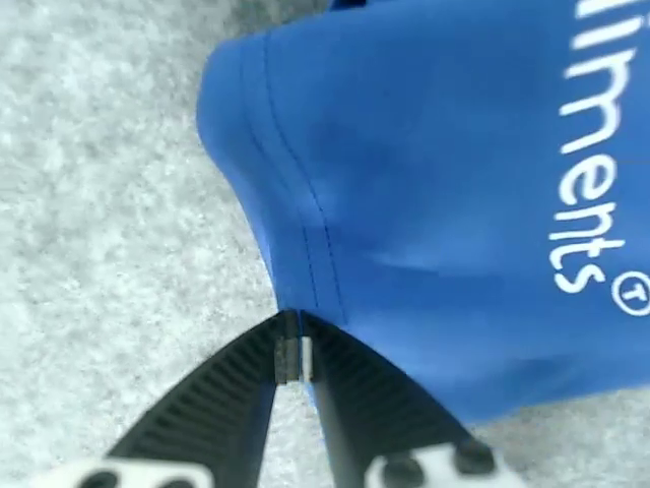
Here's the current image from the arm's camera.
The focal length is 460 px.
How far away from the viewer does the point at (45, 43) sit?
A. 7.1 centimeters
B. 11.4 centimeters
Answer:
B.
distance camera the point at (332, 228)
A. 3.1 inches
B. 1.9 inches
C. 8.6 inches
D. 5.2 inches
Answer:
D.
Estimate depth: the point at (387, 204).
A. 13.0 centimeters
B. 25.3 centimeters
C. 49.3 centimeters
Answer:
A.
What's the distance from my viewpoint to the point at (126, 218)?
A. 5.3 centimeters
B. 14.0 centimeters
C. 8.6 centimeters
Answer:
B.
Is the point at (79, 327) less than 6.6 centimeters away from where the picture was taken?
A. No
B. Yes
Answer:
A.
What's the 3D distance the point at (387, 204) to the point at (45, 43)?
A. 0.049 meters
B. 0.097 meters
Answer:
B.
